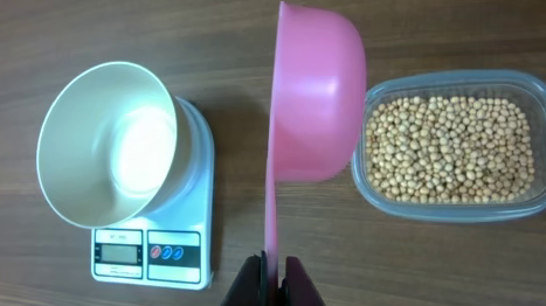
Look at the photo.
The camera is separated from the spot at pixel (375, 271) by 37.2 centimeters.
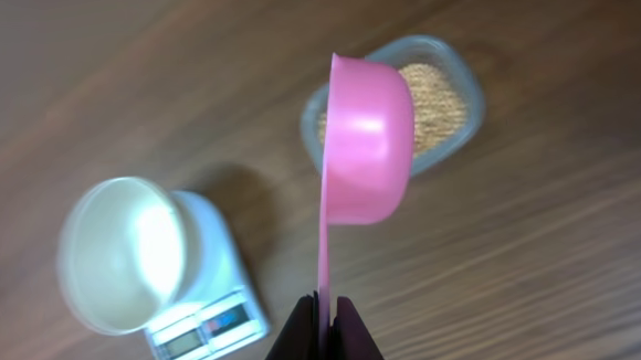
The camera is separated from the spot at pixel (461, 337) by 35.9 centimeters.
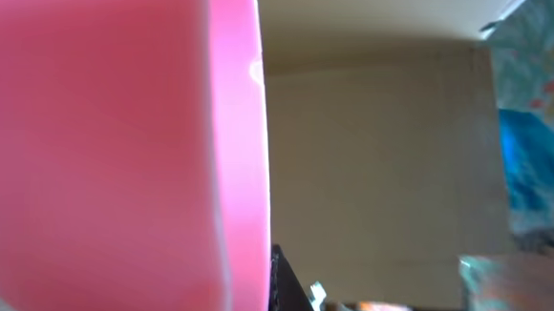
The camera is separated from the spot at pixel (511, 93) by 240.2 centimeters.
